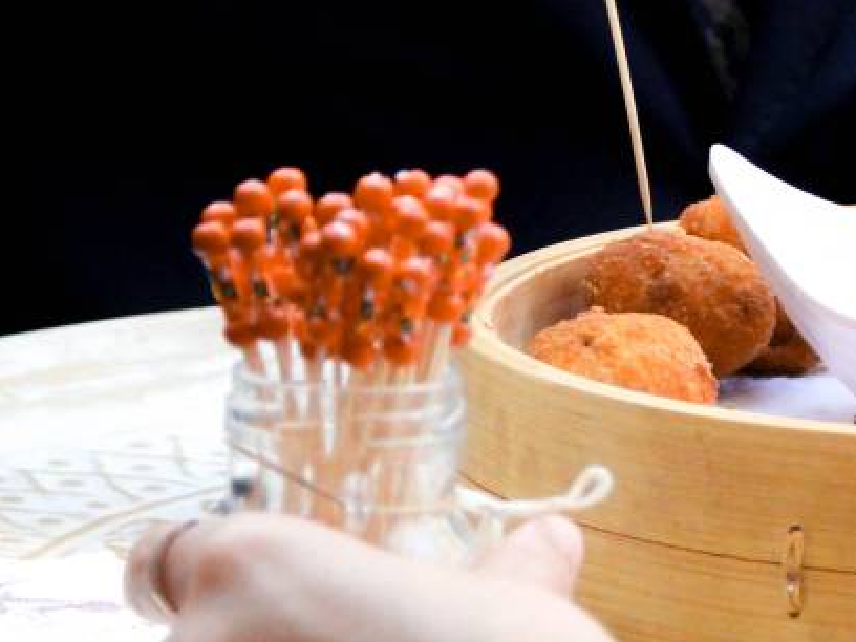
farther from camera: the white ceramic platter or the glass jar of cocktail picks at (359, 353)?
The white ceramic platter.
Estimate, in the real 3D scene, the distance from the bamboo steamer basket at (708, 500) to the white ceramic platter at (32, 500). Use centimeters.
21.4 centimetres.
